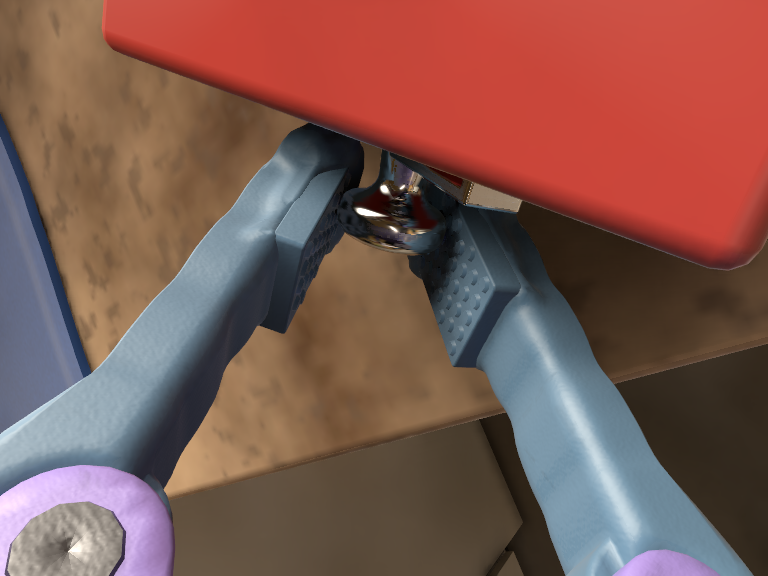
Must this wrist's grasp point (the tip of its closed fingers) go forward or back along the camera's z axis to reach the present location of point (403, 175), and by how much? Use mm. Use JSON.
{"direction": "back", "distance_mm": 23}

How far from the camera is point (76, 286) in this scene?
274 mm

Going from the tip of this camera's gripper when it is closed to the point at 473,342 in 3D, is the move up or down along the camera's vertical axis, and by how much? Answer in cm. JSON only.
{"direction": "down", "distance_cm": 3.1}

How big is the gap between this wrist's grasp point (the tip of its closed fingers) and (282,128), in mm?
70

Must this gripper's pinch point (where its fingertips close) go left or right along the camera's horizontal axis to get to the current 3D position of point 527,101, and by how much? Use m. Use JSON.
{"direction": "right", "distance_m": 0.017}

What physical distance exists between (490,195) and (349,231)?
0.034m

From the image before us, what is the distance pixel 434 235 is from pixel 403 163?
1.6 cm

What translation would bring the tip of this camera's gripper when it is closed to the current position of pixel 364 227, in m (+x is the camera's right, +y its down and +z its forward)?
(-0.004, 0.010, -0.024)

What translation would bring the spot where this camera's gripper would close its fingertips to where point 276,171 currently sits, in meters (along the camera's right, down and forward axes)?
(-0.021, -0.001, -0.023)

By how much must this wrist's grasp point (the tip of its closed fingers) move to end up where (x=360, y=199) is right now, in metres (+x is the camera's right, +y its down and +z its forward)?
(-0.005, 0.004, -0.022)

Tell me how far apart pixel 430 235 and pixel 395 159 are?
1.6 centimetres

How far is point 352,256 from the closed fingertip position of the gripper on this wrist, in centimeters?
5.1

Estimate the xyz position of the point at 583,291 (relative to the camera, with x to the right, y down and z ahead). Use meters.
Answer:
(0.049, 0.001, 0.146)

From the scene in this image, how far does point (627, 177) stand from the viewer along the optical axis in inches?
2.68

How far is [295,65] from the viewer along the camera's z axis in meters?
0.091

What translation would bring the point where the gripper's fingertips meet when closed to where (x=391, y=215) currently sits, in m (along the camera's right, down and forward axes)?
(0.001, 0.008, -0.025)

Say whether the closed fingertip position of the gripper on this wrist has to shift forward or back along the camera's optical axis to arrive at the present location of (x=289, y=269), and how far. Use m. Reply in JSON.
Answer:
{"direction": "back", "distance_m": 0.035}

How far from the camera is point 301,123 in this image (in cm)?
18.4

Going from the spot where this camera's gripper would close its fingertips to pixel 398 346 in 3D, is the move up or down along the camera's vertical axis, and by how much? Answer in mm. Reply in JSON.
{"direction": "down", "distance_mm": 39}

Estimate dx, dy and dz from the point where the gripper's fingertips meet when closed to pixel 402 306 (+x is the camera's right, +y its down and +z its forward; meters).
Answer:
(0.005, 0.027, 0.042)
